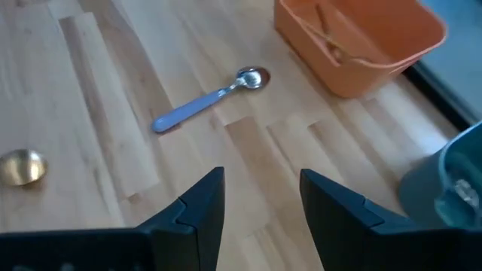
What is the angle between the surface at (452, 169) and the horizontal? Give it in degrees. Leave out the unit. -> 5
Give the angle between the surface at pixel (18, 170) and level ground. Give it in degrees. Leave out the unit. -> 1
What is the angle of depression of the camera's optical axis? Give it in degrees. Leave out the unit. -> 63
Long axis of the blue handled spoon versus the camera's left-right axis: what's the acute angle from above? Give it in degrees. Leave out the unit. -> 40
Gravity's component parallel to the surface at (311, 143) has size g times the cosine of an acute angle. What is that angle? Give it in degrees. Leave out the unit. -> 90
